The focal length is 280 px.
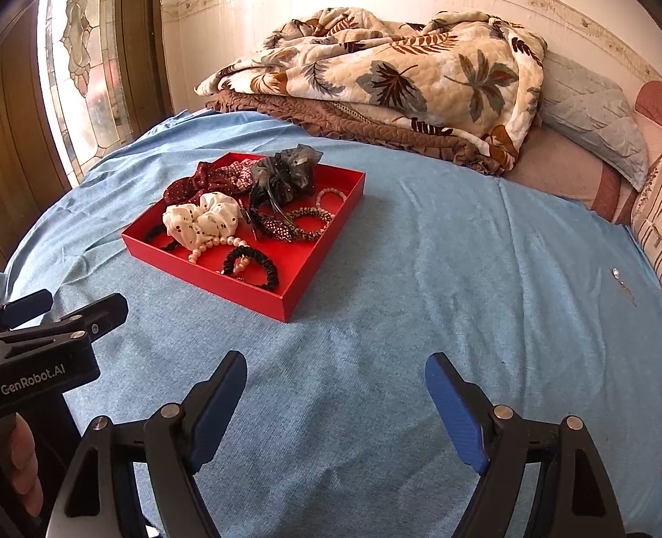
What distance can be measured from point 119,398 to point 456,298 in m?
0.331

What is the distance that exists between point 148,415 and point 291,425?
4.58 inches

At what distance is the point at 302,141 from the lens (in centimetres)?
53.5

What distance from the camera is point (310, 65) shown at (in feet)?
1.614

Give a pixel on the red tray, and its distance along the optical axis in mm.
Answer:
(291, 300), 229 mm

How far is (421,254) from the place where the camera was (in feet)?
0.985

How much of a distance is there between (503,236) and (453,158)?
0.260 metres

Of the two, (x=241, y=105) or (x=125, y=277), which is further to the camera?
(x=241, y=105)

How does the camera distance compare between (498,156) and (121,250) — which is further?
(498,156)

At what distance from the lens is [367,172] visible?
43.3cm

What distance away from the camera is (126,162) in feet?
1.631

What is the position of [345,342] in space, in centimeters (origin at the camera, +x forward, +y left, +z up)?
(21.7, -1.2, -6.0)

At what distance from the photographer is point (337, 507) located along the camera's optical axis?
0.125m

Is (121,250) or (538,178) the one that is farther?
(538,178)

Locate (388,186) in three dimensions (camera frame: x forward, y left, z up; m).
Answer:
(0.403, -0.088, 0.128)

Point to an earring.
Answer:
(623, 284)

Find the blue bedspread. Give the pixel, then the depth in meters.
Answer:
[429, 284], 0.268 meters

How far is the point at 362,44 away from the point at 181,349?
0.677 m

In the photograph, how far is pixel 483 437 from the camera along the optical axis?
0.059 metres

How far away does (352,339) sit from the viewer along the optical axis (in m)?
0.220
